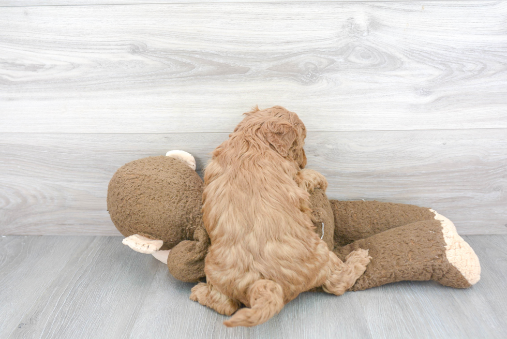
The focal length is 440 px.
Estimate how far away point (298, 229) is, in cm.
67.3
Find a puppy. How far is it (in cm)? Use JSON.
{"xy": [265, 222], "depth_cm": 65.4}
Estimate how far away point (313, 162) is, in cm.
84.6
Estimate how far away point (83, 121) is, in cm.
84.5
